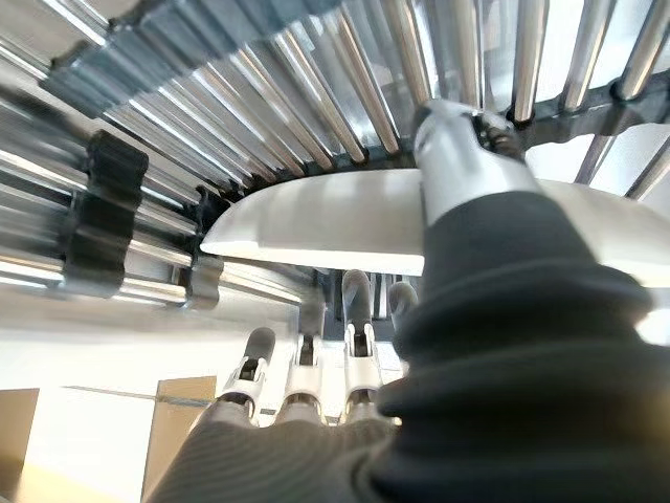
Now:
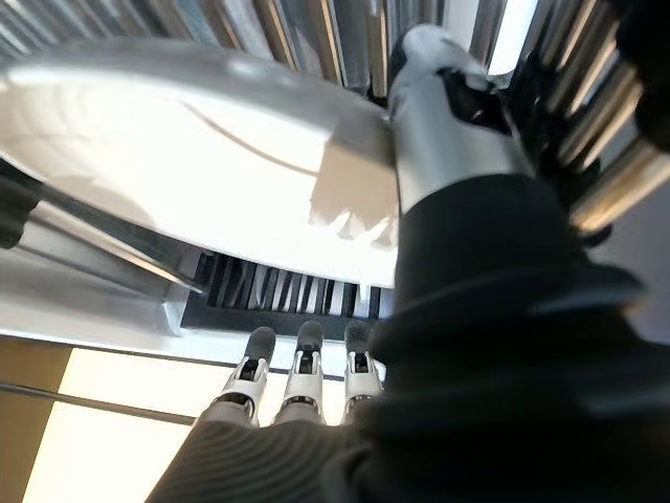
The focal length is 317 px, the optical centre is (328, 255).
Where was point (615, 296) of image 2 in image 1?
on the gripper
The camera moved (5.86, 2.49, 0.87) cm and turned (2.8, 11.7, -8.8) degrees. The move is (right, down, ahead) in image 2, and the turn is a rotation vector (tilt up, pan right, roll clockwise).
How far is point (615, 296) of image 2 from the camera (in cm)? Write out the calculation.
In image 1: it moves with the camera, so can't triangulate
Estimated depth ≈ 4.3 cm
